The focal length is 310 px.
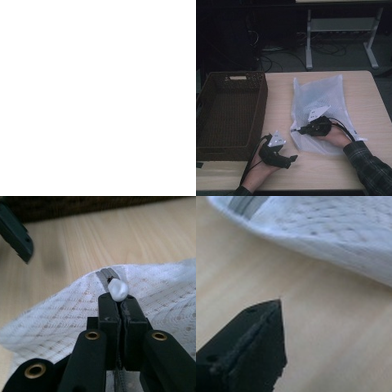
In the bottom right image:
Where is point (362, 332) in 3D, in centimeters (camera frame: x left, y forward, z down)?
(-2.9, 13.1, 1.7)

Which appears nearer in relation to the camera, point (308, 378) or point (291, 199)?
point (308, 378)

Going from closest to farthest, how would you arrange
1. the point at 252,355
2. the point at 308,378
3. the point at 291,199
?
the point at 252,355 < the point at 308,378 < the point at 291,199

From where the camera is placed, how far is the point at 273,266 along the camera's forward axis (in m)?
0.15

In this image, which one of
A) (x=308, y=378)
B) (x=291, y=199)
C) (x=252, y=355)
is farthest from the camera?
(x=291, y=199)

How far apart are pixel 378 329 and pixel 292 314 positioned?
0.04 meters

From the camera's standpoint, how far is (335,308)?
13.9cm

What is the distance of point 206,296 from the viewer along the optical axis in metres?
0.15

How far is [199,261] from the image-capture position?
16.3cm

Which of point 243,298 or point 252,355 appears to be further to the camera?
point 243,298

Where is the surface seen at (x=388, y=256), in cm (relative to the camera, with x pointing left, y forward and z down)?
(-3.7, 11.9, -1.5)

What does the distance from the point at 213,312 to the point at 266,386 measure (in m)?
0.08

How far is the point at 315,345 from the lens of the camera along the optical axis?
0.432 feet

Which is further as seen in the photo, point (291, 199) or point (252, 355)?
point (291, 199)

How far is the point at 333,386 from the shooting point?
0.12 meters

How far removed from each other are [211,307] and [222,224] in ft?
0.16

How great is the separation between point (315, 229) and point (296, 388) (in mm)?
65

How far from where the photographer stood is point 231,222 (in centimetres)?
17.3

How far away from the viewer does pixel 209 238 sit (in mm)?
170

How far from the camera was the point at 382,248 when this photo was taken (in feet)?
0.39

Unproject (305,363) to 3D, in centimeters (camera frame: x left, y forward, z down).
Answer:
(-0.5, 12.8, 2.8)

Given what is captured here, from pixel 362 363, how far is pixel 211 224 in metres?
0.11
